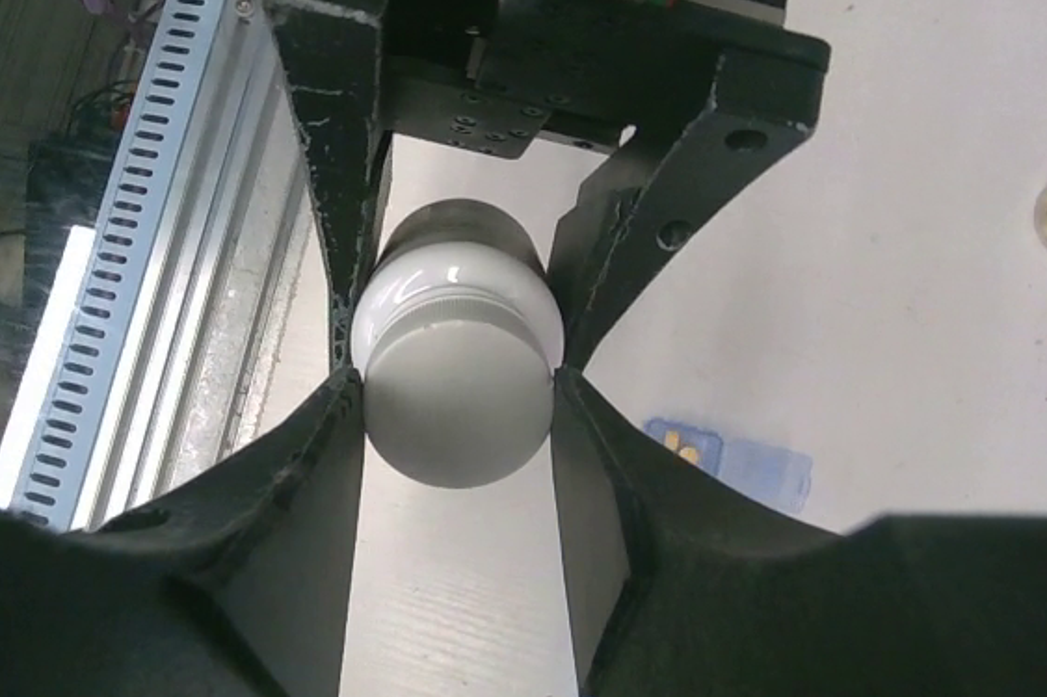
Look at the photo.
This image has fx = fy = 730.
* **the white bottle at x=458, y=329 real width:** 4.9 centimeters.
